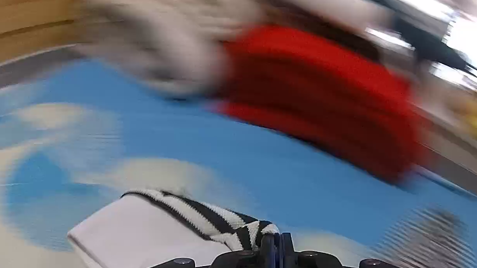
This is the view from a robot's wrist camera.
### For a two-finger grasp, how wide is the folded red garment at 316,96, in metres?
Looks like 0.254 m.

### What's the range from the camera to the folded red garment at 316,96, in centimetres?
66.3 cm, roughly.

